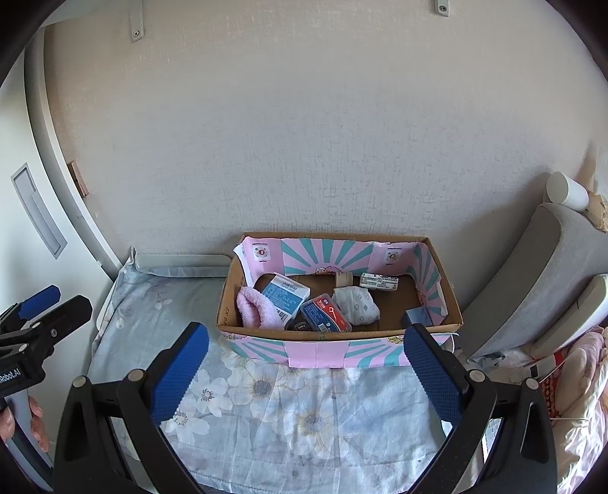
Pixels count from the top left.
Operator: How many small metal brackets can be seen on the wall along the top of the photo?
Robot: There are two small metal brackets on the wall.
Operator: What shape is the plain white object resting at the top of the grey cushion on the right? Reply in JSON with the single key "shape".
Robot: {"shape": "cylinder"}
Operator: Which is further off, the white patterned pouch seen at (357, 301) or the floral bedsheet seen at (296, 410)?
Robot: The white patterned pouch.
Operator: Judge whether the small labelled tube seen at (379, 281) lies more than 20 centimetres away from the camera. Yes or no?
Robot: Yes.
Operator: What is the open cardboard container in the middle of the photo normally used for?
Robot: It is normally used for holding or storing things.
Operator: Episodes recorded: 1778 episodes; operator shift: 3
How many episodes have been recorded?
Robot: 1778 episodes have been recorded.
